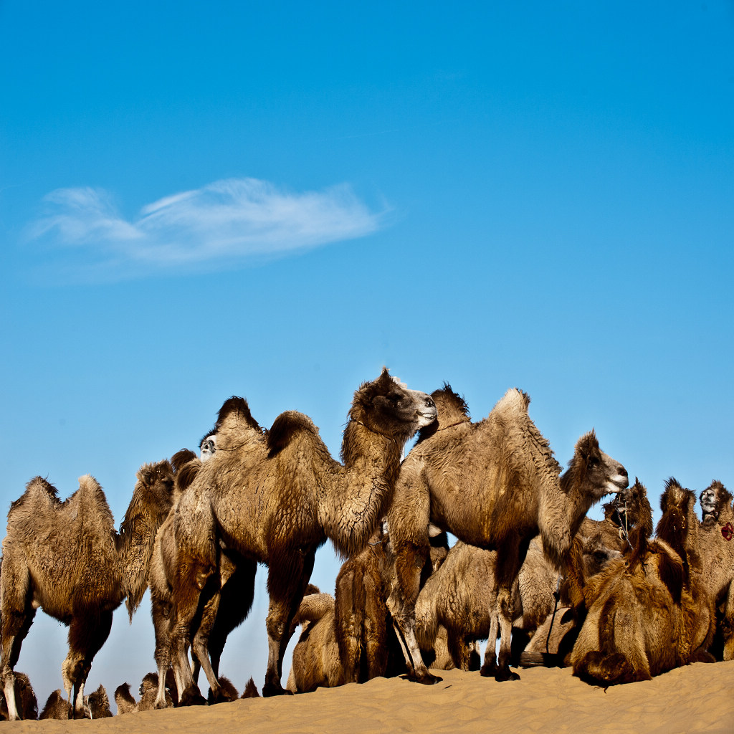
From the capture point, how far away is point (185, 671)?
34.1 feet

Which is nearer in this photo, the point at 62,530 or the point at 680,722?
the point at 680,722

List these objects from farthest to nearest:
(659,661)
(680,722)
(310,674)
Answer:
(310,674)
(659,661)
(680,722)

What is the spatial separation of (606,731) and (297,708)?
3081 mm

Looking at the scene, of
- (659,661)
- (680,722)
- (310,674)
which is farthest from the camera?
(310,674)

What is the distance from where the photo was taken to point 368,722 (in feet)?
29.1

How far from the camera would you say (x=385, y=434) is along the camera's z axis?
35.3 feet

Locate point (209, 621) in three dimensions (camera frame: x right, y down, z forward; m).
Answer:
(-1.78, 2.88, 10.77)

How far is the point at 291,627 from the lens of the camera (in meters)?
10.3

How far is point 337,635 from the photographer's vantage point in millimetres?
11898

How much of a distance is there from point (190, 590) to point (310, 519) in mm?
1646

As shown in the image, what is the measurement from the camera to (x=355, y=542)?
10.2m

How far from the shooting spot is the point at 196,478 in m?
11.3

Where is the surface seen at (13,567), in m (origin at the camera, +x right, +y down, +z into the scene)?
(-4.38, 2.49, 11.80)

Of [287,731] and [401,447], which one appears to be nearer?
[287,731]

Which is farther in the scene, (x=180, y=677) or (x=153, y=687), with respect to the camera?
(x=153, y=687)

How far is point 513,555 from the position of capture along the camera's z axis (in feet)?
36.2

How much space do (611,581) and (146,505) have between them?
5.91 meters

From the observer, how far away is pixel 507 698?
9586 mm

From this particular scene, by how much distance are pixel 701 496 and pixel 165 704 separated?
881 cm

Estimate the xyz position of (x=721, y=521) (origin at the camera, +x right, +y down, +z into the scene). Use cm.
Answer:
(531, 232, 1425)

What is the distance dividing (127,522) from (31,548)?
1.19 metres

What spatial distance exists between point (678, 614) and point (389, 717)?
11.8 feet
